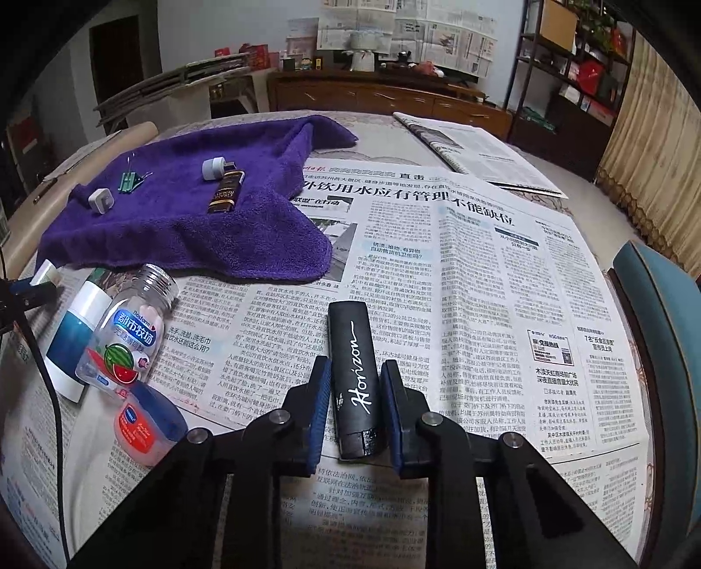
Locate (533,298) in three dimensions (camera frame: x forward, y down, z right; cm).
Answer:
(16.4, -0.1, 12.8)

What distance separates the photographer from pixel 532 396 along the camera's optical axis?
120 millimetres

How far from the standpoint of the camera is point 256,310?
5.87 inches

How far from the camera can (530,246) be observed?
7.91 inches

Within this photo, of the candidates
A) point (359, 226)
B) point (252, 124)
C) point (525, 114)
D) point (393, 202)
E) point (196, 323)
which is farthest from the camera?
point (525, 114)

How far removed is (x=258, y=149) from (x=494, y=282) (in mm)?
290

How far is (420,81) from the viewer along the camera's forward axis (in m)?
1.384

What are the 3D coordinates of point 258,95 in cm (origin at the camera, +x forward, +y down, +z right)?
(150.1, -152.9, -72.7)

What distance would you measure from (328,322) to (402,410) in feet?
0.231

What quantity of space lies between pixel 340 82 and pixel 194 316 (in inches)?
80.57

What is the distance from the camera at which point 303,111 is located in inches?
16.65

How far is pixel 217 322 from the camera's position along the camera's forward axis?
0.467 ft

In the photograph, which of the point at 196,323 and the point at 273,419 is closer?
the point at 273,419

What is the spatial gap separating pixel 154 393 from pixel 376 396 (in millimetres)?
106

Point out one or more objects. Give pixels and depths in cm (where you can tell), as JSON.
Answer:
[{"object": "folded newspaper", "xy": [473, 153], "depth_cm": 32.3}, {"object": "small red-and-blue tin", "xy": [146, 422], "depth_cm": 8.5}, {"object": "teal chair", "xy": [661, 332]}, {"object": "clear candy bottle", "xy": [127, 332]}]

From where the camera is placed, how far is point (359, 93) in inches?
60.20

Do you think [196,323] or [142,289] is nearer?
[142,289]

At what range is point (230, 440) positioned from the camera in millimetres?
65
